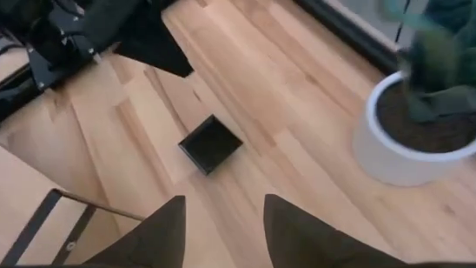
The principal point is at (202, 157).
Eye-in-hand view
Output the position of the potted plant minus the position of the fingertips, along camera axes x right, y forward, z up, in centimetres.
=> (18.0, 13.5, 4.3)
